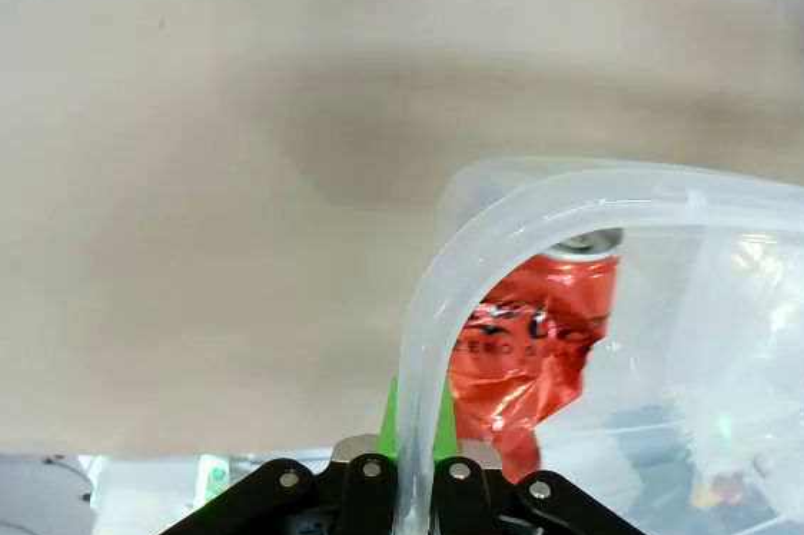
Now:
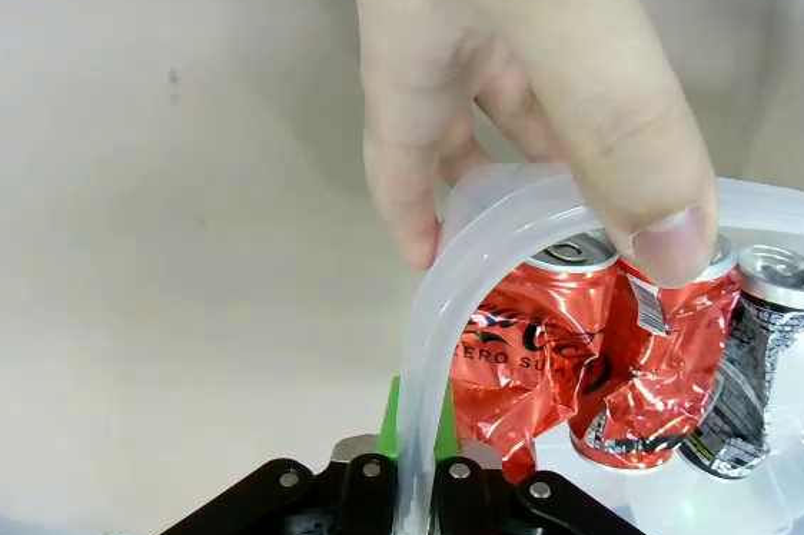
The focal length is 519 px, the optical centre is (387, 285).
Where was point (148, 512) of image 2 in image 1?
[112, 419]
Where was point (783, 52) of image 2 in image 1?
out of view
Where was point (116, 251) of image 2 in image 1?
[71, 72]
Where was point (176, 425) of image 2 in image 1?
[136, 291]
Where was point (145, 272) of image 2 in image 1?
[100, 92]
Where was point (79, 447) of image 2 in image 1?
[33, 335]
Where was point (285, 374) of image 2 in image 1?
[257, 208]
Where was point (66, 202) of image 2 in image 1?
[23, 27]
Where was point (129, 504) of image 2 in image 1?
[91, 409]
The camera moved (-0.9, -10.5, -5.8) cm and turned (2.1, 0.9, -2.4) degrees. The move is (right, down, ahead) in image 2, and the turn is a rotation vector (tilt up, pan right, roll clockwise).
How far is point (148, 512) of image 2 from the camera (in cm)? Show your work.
Match in image 1: (112, 419)
Lens distortion: too large to triangulate
Estimated depth ≈ 43.6 cm
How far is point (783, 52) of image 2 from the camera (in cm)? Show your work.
Match in image 1: out of view, so can't triangulate
Estimated depth ≈ 28.8 cm
